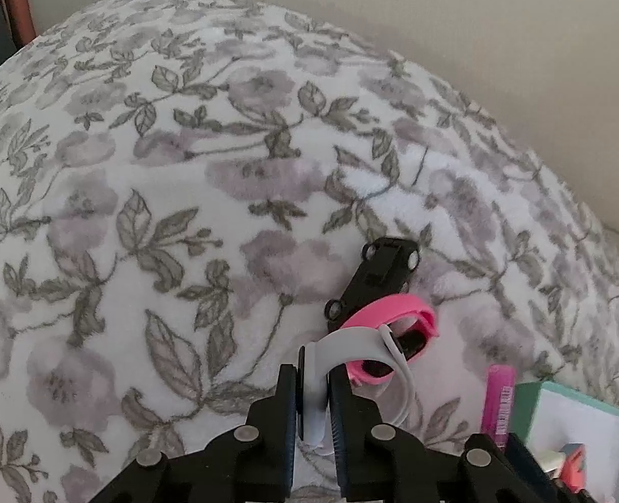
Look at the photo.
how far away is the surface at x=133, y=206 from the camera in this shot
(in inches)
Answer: About 7 in
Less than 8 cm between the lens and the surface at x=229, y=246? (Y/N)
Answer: N
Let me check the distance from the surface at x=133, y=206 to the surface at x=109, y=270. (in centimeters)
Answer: About 5 cm
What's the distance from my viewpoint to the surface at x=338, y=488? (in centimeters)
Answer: About 14 cm
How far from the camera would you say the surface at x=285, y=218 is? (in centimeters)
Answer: About 21 cm
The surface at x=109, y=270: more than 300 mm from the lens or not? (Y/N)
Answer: N
